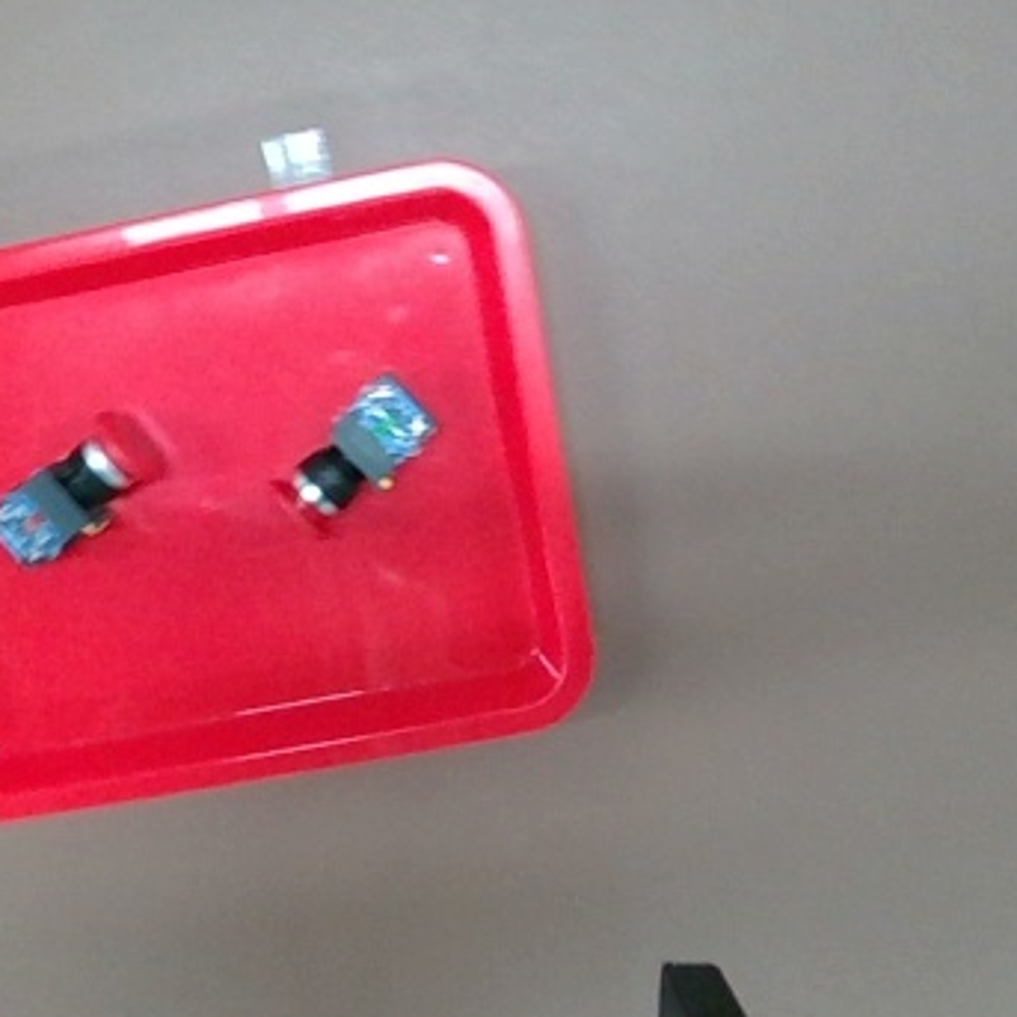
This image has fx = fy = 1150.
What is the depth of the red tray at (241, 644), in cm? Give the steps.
Physical span ≈ 26.1 cm
Edge pixels: (145, 223), (249, 777)
Span in pixels = √((249 - 145)² + (777 - 223)²) = 564 px
Distance = focal length × physical span / span in pixels = 1150 × 26.1 / 564 = 53.2 cm
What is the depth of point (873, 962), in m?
0.607
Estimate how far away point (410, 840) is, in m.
0.596
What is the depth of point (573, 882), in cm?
59.9
